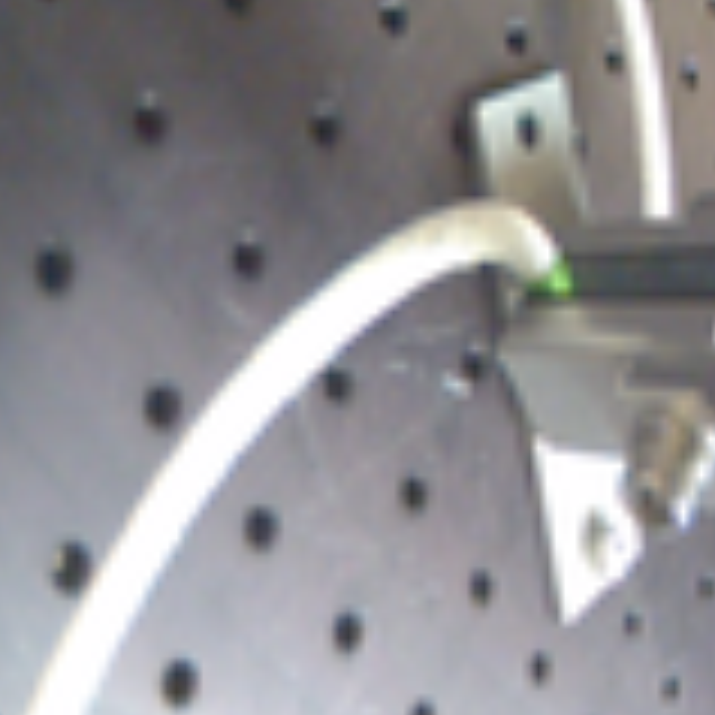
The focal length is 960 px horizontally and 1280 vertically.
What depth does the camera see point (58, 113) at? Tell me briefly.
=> Roughly 14.0 cm.
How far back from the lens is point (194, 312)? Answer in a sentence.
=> Its depth is about 15.4 cm.
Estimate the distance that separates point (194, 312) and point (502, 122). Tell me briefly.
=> Roughly 7.5 cm.
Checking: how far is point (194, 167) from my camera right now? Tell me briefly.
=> Roughly 15.4 cm from the viewpoint.
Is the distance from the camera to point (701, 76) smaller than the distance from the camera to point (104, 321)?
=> No
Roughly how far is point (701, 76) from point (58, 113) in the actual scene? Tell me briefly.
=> About 17.8 cm.
